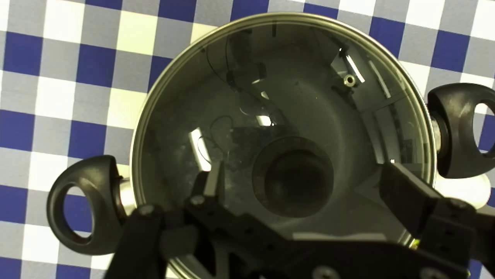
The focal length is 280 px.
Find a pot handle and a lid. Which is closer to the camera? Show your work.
Pot handle: at (454, 98), depth ≈ 23.6 cm
Lid: at (284, 99), depth ≈ 31.4 cm
Comparison: 23.6 < 31.4
Closer to the camera: pot handle
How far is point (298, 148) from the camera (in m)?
0.193
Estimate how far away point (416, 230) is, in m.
0.129
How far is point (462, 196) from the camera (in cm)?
30.1
